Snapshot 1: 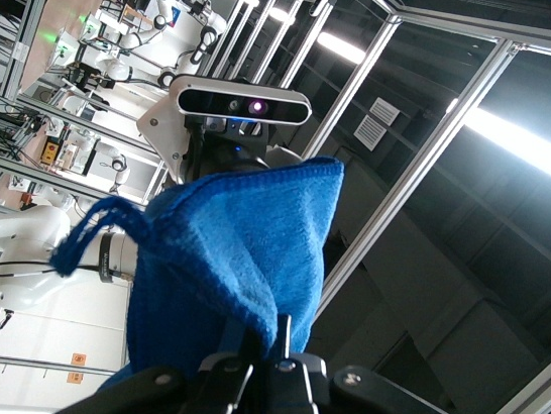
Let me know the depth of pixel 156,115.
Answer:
0.313 m
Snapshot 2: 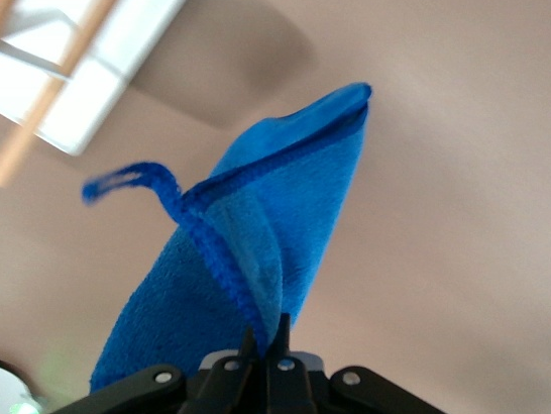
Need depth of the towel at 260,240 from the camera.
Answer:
0.155 m
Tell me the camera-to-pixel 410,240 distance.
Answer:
0.536 m
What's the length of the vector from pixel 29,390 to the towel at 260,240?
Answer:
0.672 m
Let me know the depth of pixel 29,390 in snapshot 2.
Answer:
0.634 m
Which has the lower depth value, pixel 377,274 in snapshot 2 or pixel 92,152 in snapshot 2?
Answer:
pixel 92,152 in snapshot 2
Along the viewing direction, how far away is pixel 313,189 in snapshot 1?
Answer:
0.151 m
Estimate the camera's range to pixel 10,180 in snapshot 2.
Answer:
0.444 m
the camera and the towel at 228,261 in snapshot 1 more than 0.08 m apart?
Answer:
yes
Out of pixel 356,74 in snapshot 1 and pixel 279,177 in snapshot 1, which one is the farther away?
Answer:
pixel 356,74 in snapshot 1
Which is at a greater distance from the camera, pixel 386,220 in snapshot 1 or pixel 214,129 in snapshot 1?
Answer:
pixel 386,220 in snapshot 1
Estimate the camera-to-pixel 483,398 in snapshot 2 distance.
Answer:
0.769 m
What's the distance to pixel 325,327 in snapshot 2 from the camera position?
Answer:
0.615 m
